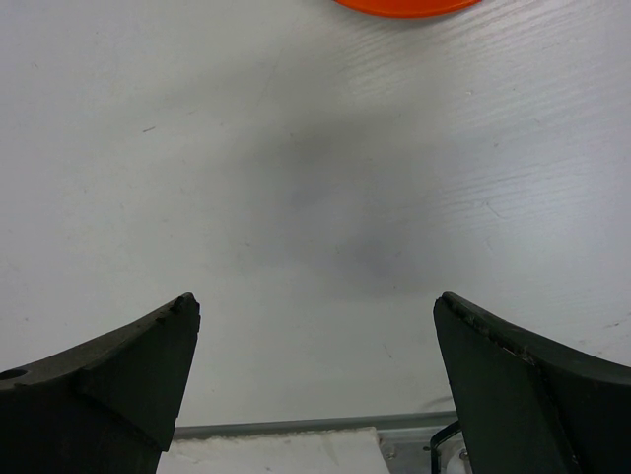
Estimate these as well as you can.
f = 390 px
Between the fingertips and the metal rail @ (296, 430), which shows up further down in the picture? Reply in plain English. In the picture, the metal rail @ (296, 430) appears further down.
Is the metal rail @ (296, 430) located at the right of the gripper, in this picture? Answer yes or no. No
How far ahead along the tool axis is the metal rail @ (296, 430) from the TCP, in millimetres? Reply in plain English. The forward distance from the fingertips along the approach axis to the metal rail @ (296, 430) is 24 mm.
